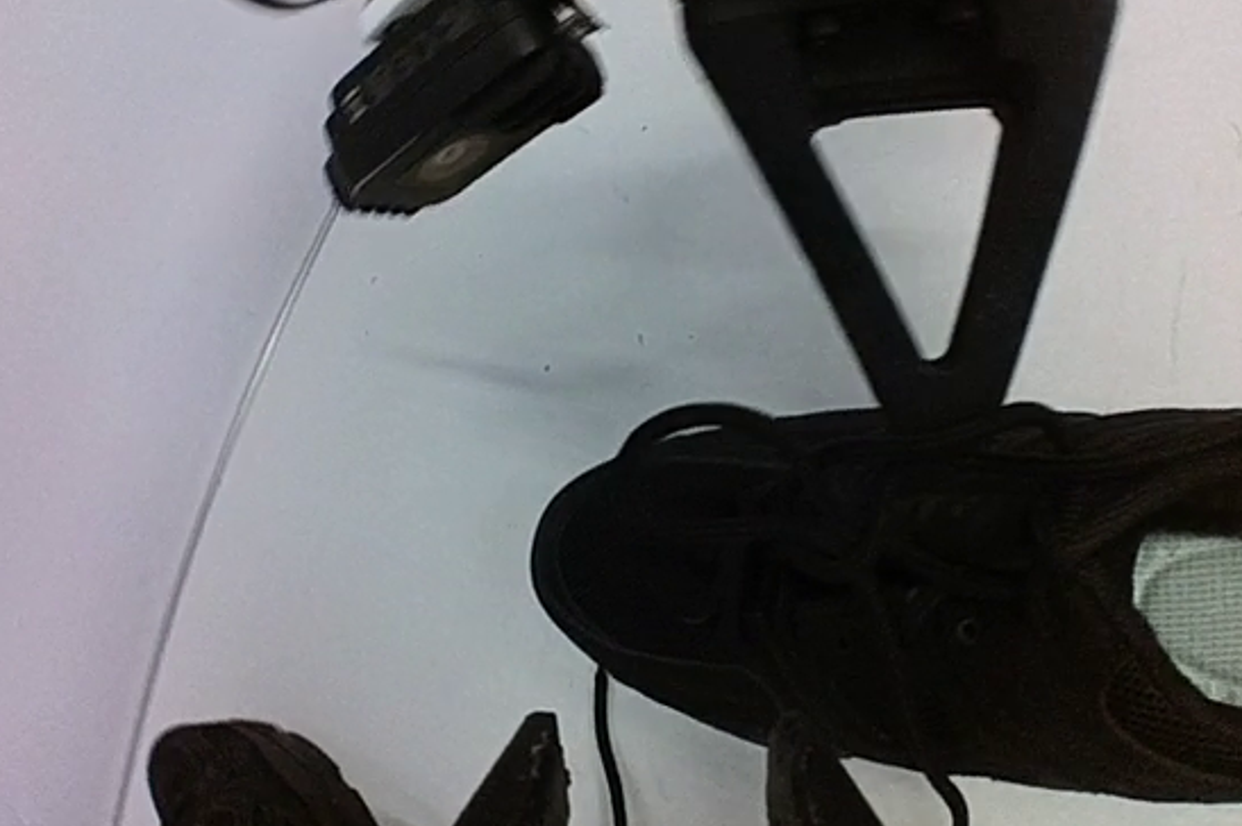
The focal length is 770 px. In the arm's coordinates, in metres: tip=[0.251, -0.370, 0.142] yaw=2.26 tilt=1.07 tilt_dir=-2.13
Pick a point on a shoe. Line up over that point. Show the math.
Shoe: at (1106, 668)
Where the gripper would land: (923, 741)
Gap right in the image ≈ 0.055 m
Gap up in the image ≈ 0.005 m
Image right, in the arm's axes = (cos(yaw), sin(yaw)) = (cos(2.26), sin(2.26)) = (-0.636, 0.772)
Image up, in the arm's axes = (-sin(yaw), cos(yaw)) = (-0.772, -0.636)
Move = gap right * image right + gap up * image up = 0.055 * (-0.636, 0.772) + 0.005 * (-0.772, -0.636) = (-0.039, 0.039) m
Target = tip + move = (0.251, -0.370) + (-0.039, 0.039) = (0.212, -0.331) m
Length of the move = sqrt((-0.039)^2 + 0.039^2) = 0.055 m
Lined up before the move (within 0.02 m)? 0.055 >= 0.02, so no
